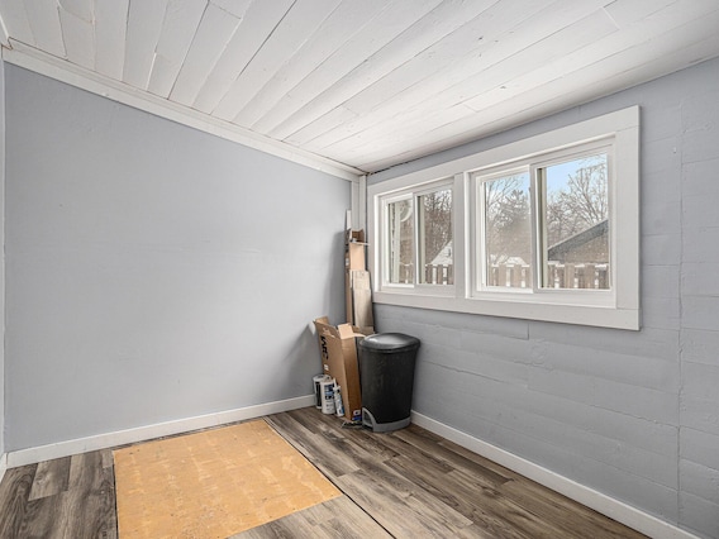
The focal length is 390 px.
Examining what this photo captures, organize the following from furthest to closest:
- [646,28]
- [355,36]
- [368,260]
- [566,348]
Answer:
[368,260]
[566,348]
[355,36]
[646,28]

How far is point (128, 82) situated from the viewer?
270 cm

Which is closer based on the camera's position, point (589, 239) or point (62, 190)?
point (589, 239)

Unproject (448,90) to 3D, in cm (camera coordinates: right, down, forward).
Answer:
(51, -102, 220)

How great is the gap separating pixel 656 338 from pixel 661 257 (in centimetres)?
38

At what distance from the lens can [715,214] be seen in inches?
64.7

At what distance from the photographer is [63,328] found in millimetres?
2619

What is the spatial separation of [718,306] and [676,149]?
72 centimetres

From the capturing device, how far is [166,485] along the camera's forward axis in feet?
7.41

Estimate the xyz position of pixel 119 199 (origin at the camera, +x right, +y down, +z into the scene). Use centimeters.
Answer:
(-173, -51, 281)

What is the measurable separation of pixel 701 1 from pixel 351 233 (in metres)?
2.78

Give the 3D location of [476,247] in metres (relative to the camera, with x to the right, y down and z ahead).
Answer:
(0.85, -0.16, 2.81)

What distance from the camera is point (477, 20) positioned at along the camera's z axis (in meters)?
1.63

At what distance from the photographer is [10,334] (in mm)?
2453

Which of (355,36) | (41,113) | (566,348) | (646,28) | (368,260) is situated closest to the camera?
(646,28)

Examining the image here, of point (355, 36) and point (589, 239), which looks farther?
point (589, 239)

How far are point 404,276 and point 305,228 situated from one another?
1.03 metres

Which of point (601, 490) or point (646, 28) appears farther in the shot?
point (601, 490)

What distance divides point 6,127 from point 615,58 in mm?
3451

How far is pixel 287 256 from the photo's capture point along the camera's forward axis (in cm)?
353

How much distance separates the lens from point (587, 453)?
6.76 feet

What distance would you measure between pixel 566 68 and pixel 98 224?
3038mm

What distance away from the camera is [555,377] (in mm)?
2221
